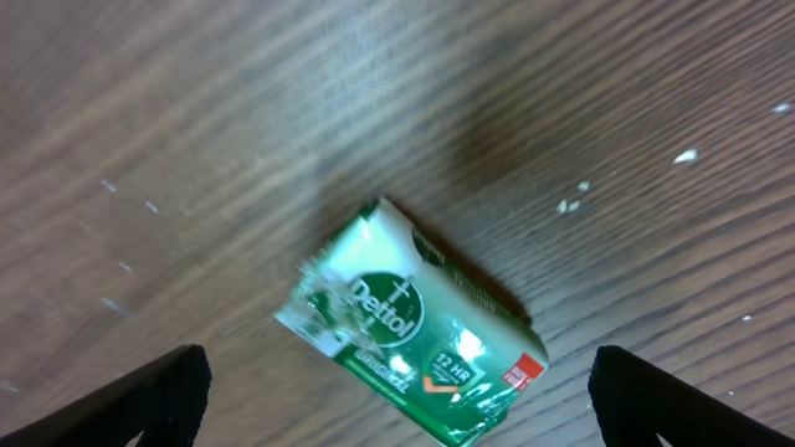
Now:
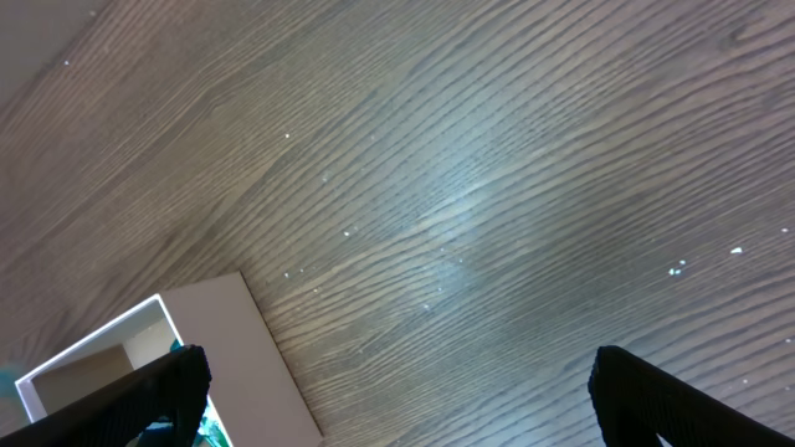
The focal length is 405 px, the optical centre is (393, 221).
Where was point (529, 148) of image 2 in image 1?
out of view
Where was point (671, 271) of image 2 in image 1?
[562, 205]
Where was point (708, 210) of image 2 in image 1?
[644, 71]
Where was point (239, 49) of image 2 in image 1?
out of view
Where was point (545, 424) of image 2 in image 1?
out of view
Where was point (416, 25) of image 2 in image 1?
out of view
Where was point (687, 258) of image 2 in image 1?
[590, 181]
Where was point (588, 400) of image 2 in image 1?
[418, 437]
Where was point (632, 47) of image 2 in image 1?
out of view
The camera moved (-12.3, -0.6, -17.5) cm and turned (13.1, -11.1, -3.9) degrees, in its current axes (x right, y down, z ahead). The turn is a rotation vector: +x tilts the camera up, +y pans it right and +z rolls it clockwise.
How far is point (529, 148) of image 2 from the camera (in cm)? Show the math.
In image 1: out of view, so can't triangulate
Depth: about 32.9 cm
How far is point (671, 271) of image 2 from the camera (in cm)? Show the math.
In image 1: (562, 205)
Lens distortion: small
Corrected for the turn = (562, 205) rotated by (-13.1, 11.1, 3.9) degrees = (666, 318)
Parallax in y = 318 - 271 = 47 px
Pixels from centre = 318 - 221 = 97 px
Depth = (focal length * move down - pixels from centre * move ahead) / parallax = (405 * (-0.6) - 97 * (-17.5)) / 47 = (-243 - (-1697.5)) / 47 = 1454.5 / 47 = 30.9 cm
